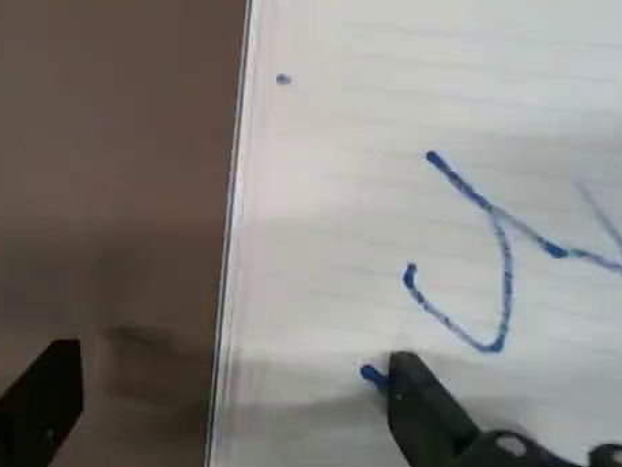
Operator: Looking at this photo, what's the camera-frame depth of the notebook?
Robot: 13.6 cm
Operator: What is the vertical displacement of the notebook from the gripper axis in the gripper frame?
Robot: 5.3 cm up
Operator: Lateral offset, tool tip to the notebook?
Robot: 6.0 cm right
